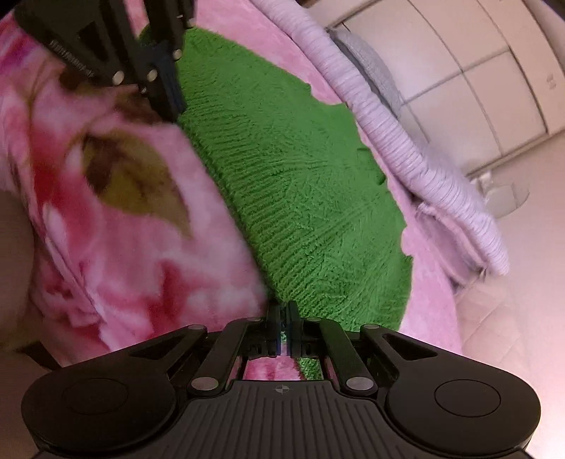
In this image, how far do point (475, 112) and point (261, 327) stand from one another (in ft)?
7.014

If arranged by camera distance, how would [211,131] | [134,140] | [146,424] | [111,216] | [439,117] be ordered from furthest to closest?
[439,117]
[211,131]
[134,140]
[111,216]
[146,424]

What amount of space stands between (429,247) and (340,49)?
2.371ft

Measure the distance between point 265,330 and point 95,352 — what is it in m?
0.081

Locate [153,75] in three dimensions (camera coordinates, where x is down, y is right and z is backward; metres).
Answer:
(-0.114, -0.087, -0.131)

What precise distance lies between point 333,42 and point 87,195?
874 millimetres

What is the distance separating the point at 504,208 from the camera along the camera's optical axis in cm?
111.3

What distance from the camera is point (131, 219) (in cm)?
12.5

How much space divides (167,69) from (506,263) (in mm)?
1084

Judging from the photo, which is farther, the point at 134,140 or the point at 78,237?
the point at 134,140

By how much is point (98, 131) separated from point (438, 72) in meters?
2.079

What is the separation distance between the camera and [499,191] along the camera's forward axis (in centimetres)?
121.7

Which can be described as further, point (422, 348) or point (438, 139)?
point (438, 139)

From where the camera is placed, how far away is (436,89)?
1392 millimetres

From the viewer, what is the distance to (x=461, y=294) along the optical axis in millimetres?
800

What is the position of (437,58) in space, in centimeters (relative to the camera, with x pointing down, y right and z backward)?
(-134.4, 111.2, -127.6)

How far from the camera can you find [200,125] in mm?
186

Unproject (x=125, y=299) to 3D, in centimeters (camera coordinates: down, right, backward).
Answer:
(2.6, -7.5, -10.7)

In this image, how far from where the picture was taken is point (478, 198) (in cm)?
71.5

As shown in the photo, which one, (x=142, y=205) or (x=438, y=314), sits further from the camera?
(x=438, y=314)

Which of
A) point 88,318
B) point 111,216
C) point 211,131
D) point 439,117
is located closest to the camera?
point 88,318

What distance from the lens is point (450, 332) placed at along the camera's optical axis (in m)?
0.558

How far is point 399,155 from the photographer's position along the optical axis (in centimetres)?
70.3
